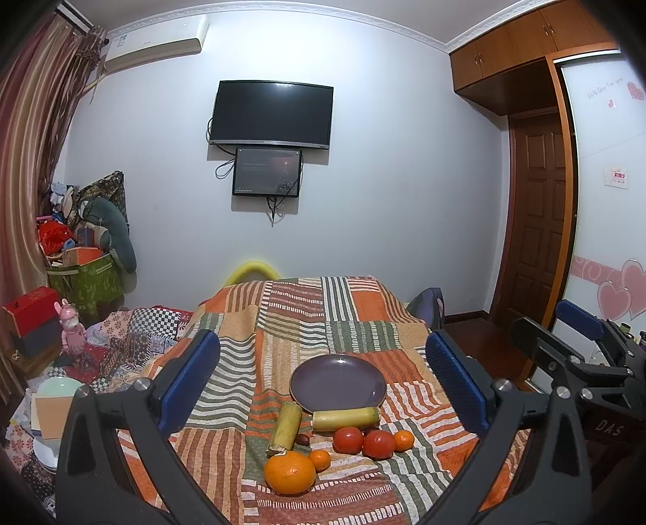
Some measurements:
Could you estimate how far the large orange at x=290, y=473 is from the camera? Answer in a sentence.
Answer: The large orange at x=290, y=473 appears at a camera distance of 8.3 inches.
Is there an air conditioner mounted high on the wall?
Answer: Yes, a white air conditioner is mounted high on the wall at the left.
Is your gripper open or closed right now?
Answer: Your gripper is open, with its jaws spread well apart.
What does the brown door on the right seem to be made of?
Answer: The brown door seems to be made of wood.
